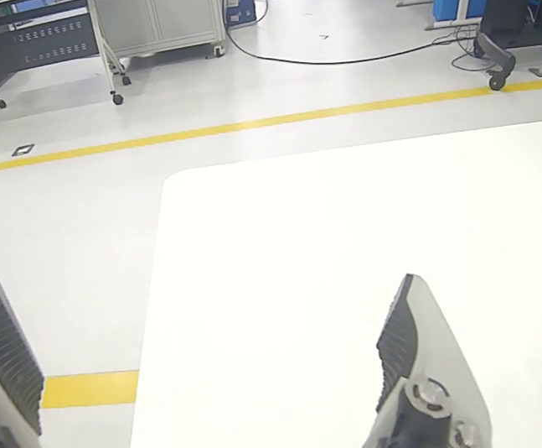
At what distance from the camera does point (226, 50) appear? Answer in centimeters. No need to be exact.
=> 331 centimeters.
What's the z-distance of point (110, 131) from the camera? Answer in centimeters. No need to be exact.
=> 244 centimeters.
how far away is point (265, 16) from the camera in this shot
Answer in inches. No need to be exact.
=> 154 inches.
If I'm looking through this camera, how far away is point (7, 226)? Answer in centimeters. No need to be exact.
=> 178 centimeters.
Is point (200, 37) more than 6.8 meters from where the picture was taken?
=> No.
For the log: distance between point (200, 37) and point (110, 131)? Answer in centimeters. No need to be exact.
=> 123 centimeters.
